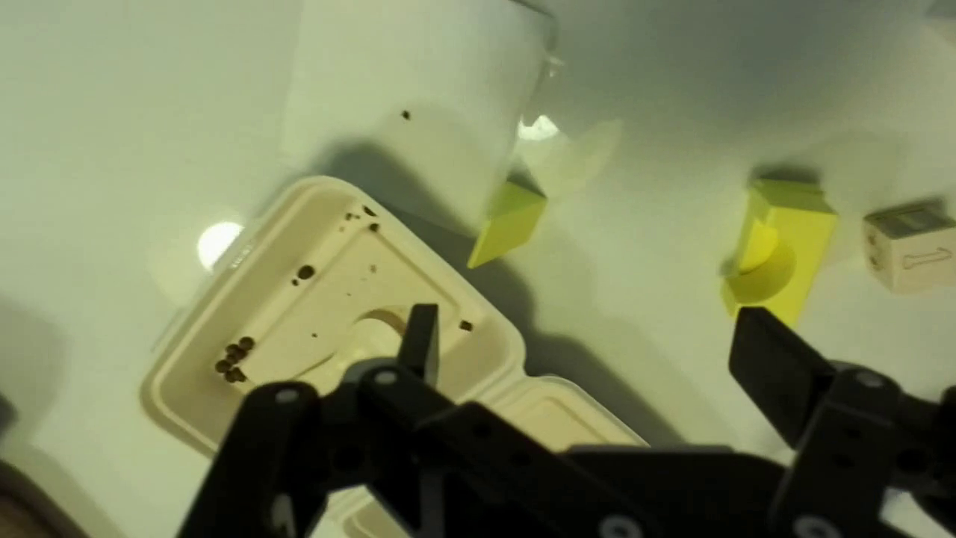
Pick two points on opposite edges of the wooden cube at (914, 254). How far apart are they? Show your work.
Real span ≈ 4.6 cm
Edges: (902, 204), (923, 291)
Apparent span = √((923 − 902)² + (291 − 204)²) = 89 px
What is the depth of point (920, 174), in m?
0.27
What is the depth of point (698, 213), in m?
0.29
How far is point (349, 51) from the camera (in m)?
0.28
